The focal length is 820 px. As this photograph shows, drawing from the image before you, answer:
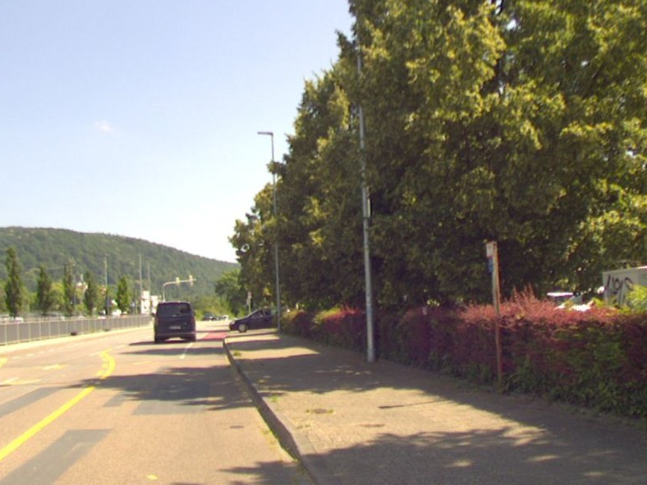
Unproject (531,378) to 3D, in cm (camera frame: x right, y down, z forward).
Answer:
(268, 171, 1055)

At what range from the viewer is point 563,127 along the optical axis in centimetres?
1399

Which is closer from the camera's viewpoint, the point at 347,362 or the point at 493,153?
the point at 493,153

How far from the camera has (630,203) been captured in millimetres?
14710

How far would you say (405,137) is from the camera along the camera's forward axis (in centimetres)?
1552

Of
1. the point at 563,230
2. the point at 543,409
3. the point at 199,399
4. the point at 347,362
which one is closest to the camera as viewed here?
the point at 543,409

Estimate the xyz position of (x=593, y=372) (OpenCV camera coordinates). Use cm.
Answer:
(294, 138, 897)

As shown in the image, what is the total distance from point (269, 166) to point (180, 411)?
22076 millimetres

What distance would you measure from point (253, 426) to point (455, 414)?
254 centimetres

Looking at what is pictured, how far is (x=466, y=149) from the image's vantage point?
1544cm

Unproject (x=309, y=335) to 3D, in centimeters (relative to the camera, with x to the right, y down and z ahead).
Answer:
(-54, 335, 3020)

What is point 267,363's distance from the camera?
19.8 meters

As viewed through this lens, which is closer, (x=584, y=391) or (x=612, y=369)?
(x=612, y=369)

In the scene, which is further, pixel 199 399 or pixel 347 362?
pixel 347 362

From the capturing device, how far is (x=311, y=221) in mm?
28351

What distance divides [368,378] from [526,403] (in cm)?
495

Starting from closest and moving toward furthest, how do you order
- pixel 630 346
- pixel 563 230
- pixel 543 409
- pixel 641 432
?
pixel 641 432, pixel 630 346, pixel 543 409, pixel 563 230

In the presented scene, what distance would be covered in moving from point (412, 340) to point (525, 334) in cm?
530

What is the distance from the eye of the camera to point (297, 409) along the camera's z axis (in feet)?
34.5

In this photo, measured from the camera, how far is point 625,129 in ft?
48.6

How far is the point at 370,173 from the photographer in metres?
15.4

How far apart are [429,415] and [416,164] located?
7038 mm

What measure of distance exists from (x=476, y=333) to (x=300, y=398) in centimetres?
278
